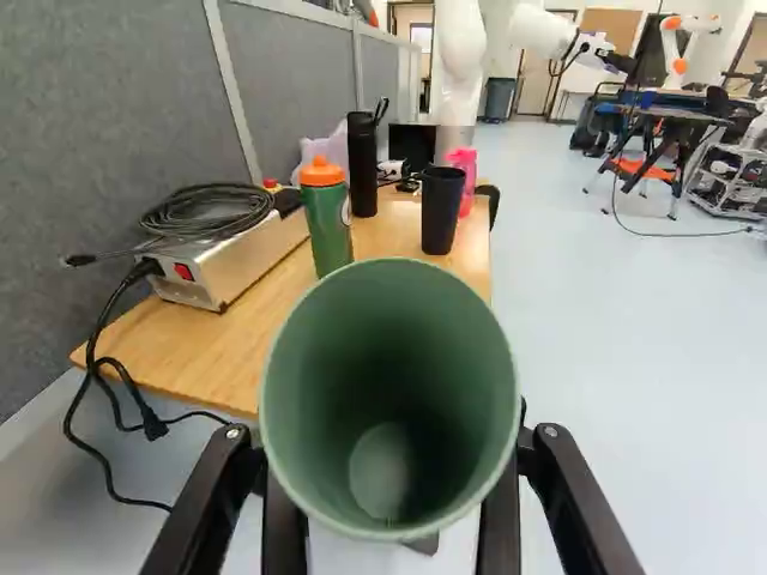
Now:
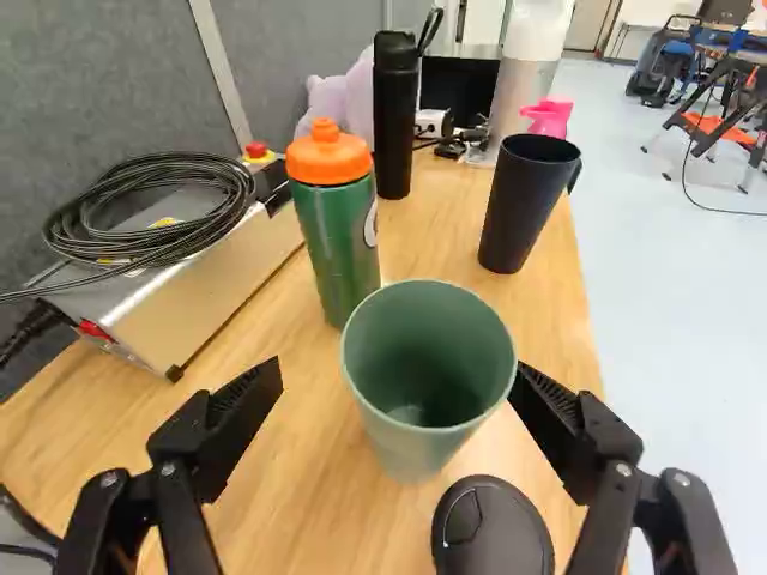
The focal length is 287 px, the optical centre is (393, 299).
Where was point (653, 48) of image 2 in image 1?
[588, 109]
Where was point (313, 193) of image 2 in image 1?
[313, 191]
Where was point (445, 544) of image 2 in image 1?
hidden
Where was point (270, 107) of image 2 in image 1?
[275, 158]
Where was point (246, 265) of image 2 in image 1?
[266, 248]
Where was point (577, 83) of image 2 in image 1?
[528, 140]
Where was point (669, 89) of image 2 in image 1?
[605, 141]
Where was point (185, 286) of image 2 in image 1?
[233, 252]
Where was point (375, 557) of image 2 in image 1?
hidden
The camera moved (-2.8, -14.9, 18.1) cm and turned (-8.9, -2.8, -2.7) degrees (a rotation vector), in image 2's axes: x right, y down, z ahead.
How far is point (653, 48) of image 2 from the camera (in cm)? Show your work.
In image 1: (588, 109)
Lens distortion: too large to triangulate
Estimated depth ≈ 356.7 cm
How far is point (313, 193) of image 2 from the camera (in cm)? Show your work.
In image 1: (313, 191)
Lens distortion: small
Corrected for the turn = (313, 191) rotated by (8.9, 2.8, 2.7) degrees = (329, 135)
Parallax in y = 135 - 193 = -58 px
Pixels from centre = 135 - 299 = -164 px
Depth = (focal length * move down - pixels from centre * move ahead) / parallax = (287 * (-14.9) - (-164) * 18.1) / (-58) = (-4276.3 - (-2968.4)) / (-58) = -1307.9 / (-58) = 22.6 cm
